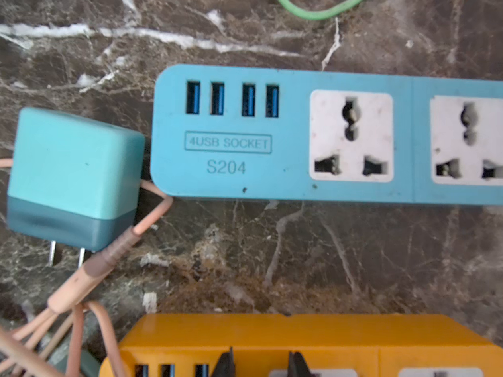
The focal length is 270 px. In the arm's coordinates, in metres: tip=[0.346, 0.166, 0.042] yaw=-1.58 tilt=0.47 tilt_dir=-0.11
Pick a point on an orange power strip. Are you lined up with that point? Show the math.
Orange power strip: pixel (334, 335)
Spot straight below the gripper: (256, 298)
Offset right in the image ≈ 0.031 m
Offset up in the image ≈ -0.006 m
Image right, in the arm's axes = (cos(yaw), sin(yaw)) = (cos(-1.58), sin(-1.58)) = (-0.009, -1.000)
Image up, in the arm's axes = (-sin(yaw), cos(yaw)) = (1.000, -0.009)
Move = offset right × image right + offset up × image up = 0.031 × (-0.009, -1.000) + (-0.006) × (1.000, -0.009) = (-0.006, -0.031) m
Target = tip + move = (0.346, 0.166) + (-0.006, -0.031) = (0.340, 0.135) m
Distance to move = √((-0.006)² + (-0.031)²) = 0.032 m
Lined up (within 0.02 m)? 0.032 ≥ 0.02, so no
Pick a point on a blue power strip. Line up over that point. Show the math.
Blue power strip: pixel (342, 136)
Spot straight below the gripper: (256, 298)
Offset right in the image ≈ 0.032 m
Offset up in the image ≈ 0.070 m
Image right, in the arm's axes = (cos(yaw), sin(yaw)) = (cos(-1.58), sin(-1.58)) = (-0.009, -1.000)
Image up, in the arm's axes = (-sin(yaw), cos(yaw)) = (1.000, -0.009)
Move = offset right × image right + offset up × image up = 0.032 × (-0.009, -1.000) + 0.070 × (1.000, -0.009) = (0.070, -0.033) m
Target = tip + move = (0.346, 0.166) + (0.070, -0.033) = (0.416, 0.133) m
Distance to move = √(0.070² + (-0.033)²) = 0.077 m
Lined up to begin with (within 0.02 m)? 0.077 ≥ 0.02, so no
